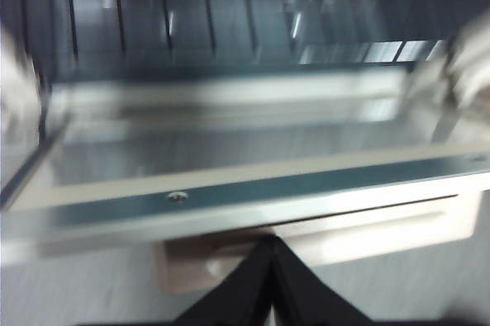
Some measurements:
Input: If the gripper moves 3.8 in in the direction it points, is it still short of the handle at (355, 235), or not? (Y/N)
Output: N
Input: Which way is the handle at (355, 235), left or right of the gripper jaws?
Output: Right for the handle at (355, 235).
